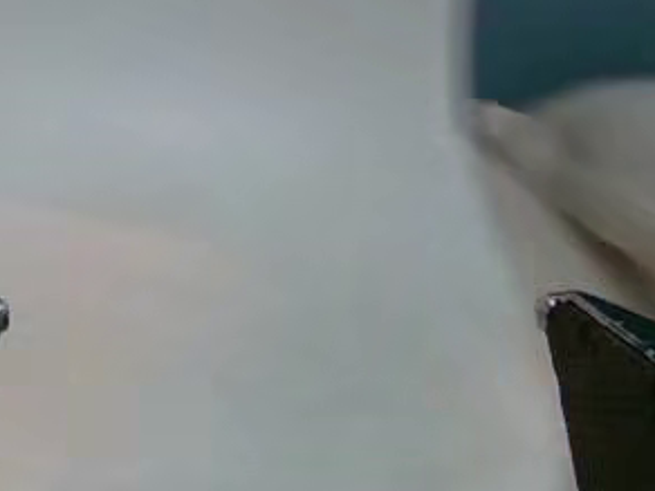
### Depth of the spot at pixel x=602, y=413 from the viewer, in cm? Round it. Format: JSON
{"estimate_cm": 10}

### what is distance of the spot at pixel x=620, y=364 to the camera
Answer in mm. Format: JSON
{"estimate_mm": 100}

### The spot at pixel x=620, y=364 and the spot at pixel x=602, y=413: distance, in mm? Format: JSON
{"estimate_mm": 6}

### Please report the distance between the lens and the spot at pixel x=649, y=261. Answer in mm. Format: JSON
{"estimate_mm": 654}

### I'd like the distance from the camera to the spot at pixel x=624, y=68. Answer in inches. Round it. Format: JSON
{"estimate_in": 34}

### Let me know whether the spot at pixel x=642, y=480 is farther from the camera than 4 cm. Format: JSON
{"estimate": true}

